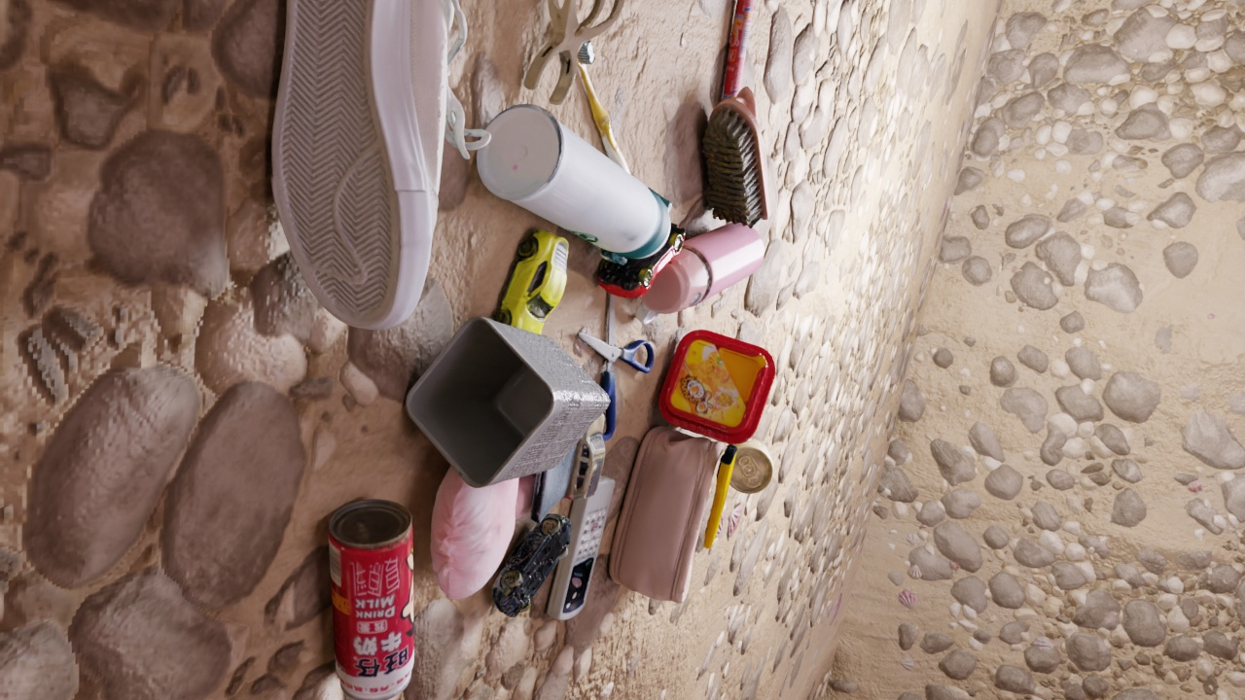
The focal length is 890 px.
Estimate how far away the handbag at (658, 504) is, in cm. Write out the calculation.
Endpoints: (686, 433), (643, 595)
Actual span ≈ 20.6 cm
Span in the image = √((686 − 643)² + (595 − 433)²) = 168 px
Distance = focal length × actual span ÷ span in the image = 890 × 20.6 ÷ 168 = 109.1 cm
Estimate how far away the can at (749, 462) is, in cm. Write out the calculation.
Endpoints: (751, 439), (751, 493)
Actual span ≈ 6.6 cm
Span in the image = 493 − 439 = 54 px
Distance = focal length × actual span ÷ span in the image = 890 × 6.6 ÷ 54 = 108.8 cm
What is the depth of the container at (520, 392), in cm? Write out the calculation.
Endpoints: (450, 340), (565, 455)
Actual span ≈ 11.8 cm
Span in the image = √((565 − 450)² + (455 − 340)²) = 163 px
Distance = focal length × actual span ÷ span in the image = 890 × 11.8 ÷ 163 = 64.4 cm
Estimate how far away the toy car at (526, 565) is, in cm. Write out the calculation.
Endpoints: (563, 515), (499, 610)
Actual span ≈ 10.4 cm
Span in the image = √((563 − 499)² + (610 − 515)²) = 115 px
Distance = focal length × actual span ÷ span in the image = 890 × 10.4 ÷ 115 = 80.5 cm
